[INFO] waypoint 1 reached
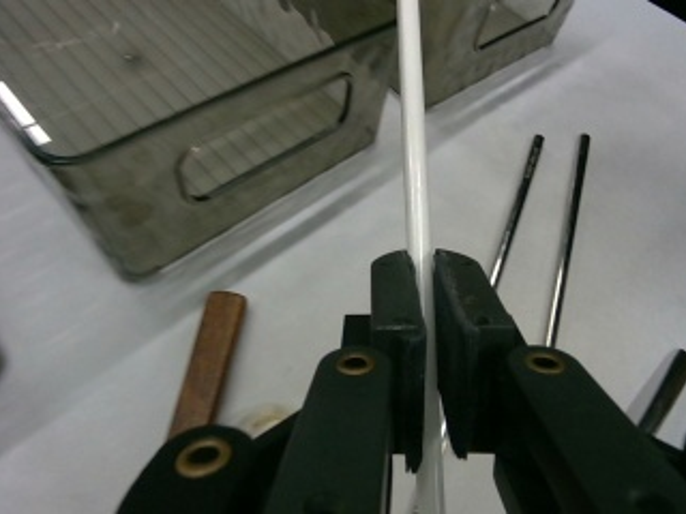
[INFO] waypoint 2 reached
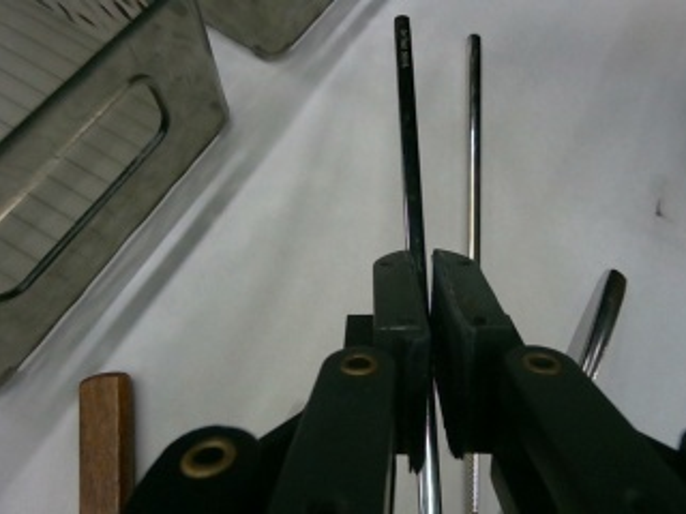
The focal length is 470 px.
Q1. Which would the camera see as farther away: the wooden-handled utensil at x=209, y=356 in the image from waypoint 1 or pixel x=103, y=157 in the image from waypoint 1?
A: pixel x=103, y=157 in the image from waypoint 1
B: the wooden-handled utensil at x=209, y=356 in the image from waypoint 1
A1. B

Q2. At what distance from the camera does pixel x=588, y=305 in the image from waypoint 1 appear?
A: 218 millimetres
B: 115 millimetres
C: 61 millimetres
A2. A

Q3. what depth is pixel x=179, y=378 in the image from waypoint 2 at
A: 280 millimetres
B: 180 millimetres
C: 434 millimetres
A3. B

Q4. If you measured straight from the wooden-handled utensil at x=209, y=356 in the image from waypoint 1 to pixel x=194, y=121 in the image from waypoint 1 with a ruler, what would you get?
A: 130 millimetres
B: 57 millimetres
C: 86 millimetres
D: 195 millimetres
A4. C

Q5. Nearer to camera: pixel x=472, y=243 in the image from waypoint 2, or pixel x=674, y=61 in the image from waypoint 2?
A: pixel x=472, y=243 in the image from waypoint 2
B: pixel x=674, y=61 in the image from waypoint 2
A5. A

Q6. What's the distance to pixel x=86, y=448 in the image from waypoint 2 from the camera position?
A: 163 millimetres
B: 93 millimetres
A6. A

